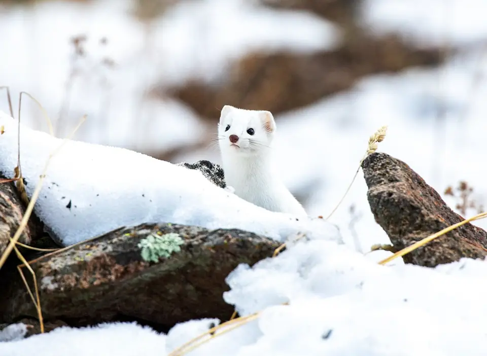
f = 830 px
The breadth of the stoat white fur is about 40 mm.
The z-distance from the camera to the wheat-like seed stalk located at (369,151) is 552 mm.
